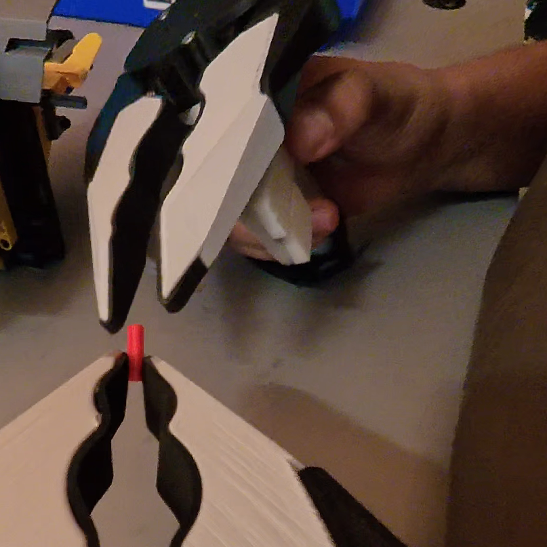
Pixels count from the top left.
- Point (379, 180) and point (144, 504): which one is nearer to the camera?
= point (144, 504)
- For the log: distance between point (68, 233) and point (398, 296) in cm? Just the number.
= 18.3
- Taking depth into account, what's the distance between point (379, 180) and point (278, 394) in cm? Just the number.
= 11.4
